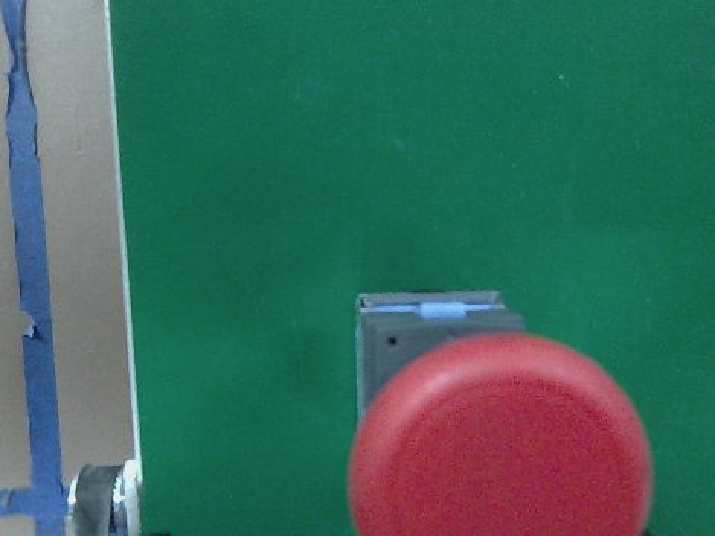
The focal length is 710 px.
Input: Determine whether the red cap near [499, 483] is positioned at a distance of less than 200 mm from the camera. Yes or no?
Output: Yes.
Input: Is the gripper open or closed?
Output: It cannot be determined.
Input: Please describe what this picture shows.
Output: The picture shows a round red object in front of a grey, box-like object with a light blue strip, against a green surface, with blue tape on a tan surface along the left side.
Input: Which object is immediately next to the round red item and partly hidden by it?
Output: A grey, box-like object is next to the round red item and partly hidden by it.
